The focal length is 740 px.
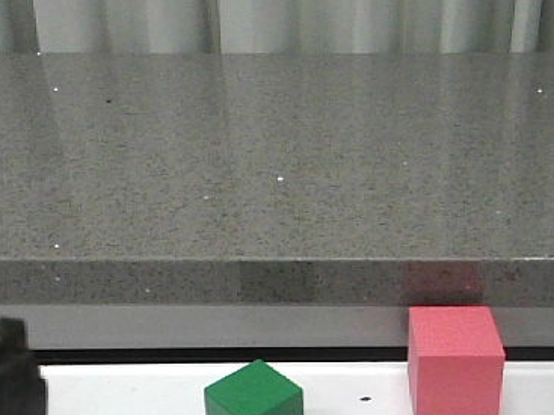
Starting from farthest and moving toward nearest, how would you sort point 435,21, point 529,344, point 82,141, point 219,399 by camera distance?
point 435,21, point 82,141, point 529,344, point 219,399

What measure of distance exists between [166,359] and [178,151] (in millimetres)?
236

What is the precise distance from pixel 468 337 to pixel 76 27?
2.738 ft

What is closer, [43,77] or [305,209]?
[305,209]

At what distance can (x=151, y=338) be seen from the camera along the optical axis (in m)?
0.596

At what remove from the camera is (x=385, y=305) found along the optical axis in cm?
56.4

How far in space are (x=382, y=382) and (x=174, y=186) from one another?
0.258 m

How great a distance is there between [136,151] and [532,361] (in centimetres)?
42.9

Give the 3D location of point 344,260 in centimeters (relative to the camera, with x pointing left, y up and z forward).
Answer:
(-5.1, -3.9, 54.8)

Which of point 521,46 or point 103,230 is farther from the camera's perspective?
point 521,46

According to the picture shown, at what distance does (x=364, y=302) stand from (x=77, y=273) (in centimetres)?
21.8

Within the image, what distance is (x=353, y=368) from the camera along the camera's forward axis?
0.578m

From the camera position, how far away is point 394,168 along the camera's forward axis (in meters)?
0.698

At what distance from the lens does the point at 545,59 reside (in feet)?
3.394

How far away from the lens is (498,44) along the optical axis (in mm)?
1106

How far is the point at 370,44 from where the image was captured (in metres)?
1.096

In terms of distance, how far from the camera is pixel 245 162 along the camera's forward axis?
727mm

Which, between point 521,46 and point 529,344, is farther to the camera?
point 521,46

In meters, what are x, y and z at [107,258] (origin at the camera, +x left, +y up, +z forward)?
(0.126, -0.038, 0.564)

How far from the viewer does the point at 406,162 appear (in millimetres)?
712

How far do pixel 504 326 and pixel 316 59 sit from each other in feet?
1.971

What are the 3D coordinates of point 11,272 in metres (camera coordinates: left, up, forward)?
(0.198, -0.049, 0.573)

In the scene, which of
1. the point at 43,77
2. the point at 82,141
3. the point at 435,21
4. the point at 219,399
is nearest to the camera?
the point at 219,399
